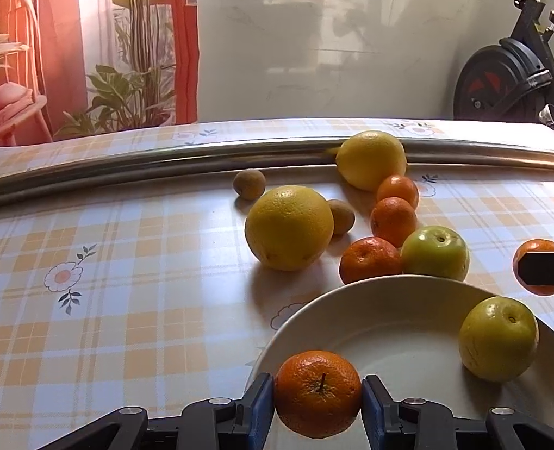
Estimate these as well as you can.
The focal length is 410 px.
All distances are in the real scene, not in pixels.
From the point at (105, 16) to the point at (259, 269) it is 86.8 cm.
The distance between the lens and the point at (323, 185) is 37.3 cm.
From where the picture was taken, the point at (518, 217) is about 34.8 cm away.
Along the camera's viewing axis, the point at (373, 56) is 143.2 cm out.
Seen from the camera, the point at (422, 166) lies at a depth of 41.6 cm.
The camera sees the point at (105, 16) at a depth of 82.4 cm.
